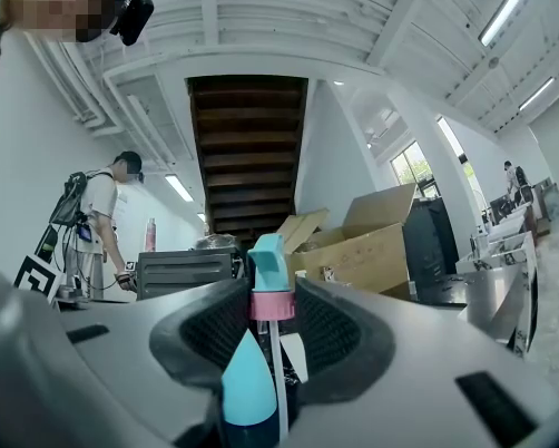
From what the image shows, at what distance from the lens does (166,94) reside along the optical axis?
3.675 ft

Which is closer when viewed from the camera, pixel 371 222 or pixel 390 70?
pixel 371 222

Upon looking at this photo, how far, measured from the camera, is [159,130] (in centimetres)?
167.6

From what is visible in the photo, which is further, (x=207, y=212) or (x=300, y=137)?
(x=207, y=212)

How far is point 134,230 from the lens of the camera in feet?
6.992

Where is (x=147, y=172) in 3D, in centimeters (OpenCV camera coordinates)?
(-212.0, -77.2, 216.8)

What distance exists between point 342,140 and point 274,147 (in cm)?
88.4

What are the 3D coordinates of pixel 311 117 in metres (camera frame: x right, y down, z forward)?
(0.385, -1.230, 1.707)

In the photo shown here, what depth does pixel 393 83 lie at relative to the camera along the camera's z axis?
1.246m

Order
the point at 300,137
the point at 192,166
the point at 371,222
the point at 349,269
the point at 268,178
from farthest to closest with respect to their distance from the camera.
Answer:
1. the point at 192,166
2. the point at 268,178
3. the point at 300,137
4. the point at 371,222
5. the point at 349,269

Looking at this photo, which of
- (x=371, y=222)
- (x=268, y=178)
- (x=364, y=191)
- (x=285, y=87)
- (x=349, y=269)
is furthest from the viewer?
(x=268, y=178)

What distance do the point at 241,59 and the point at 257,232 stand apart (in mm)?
2179

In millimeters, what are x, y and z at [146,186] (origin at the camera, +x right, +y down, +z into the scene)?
(-2447, -618, 2527)

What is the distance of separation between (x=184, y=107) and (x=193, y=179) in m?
1.837

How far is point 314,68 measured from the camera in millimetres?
1144

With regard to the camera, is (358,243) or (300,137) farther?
(300,137)

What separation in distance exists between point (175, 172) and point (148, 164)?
531 millimetres

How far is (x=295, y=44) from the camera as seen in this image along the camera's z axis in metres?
1.018

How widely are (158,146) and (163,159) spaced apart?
0.251 meters

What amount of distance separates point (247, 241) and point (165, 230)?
1.996 metres

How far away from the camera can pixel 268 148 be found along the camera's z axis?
1885 mm

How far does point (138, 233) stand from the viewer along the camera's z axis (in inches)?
88.26

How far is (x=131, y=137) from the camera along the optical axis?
4.801ft
